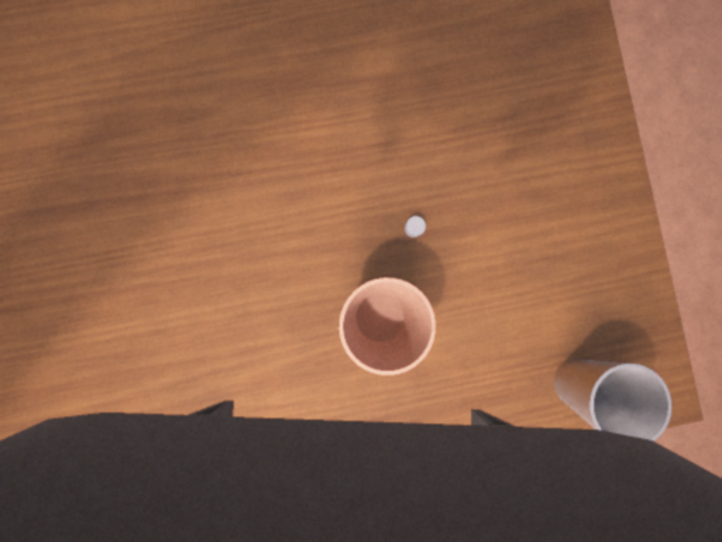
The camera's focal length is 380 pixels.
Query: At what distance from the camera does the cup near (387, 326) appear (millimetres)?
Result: roughly 432mm
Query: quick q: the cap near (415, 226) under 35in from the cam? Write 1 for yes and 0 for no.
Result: 1
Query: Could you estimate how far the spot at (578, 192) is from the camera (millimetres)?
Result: roughly 447mm
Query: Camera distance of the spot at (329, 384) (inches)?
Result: roughly 17.0in
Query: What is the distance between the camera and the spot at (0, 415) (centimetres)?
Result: roughly 42.2cm
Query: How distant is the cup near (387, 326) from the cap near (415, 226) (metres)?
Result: roughly 0.117m
